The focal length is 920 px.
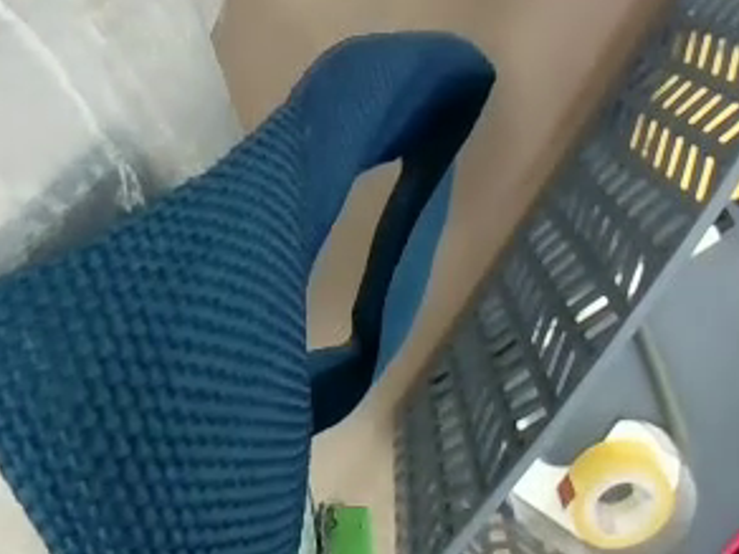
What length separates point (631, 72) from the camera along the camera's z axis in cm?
33.6

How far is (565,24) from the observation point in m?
0.344

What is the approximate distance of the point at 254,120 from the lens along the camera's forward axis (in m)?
0.346

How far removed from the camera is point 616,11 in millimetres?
344

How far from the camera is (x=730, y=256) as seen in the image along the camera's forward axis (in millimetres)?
368

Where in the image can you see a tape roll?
(616,484)
